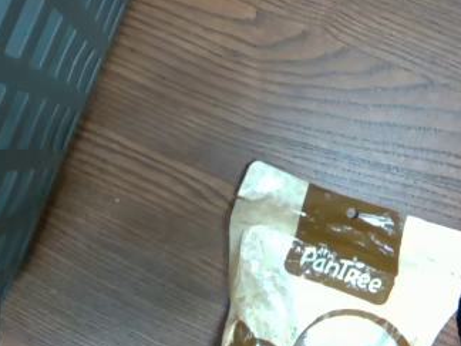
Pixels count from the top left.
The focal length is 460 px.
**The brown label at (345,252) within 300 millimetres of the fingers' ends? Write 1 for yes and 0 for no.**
1

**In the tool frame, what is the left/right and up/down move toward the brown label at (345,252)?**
right: 87 millimetres / down: 130 millimetres

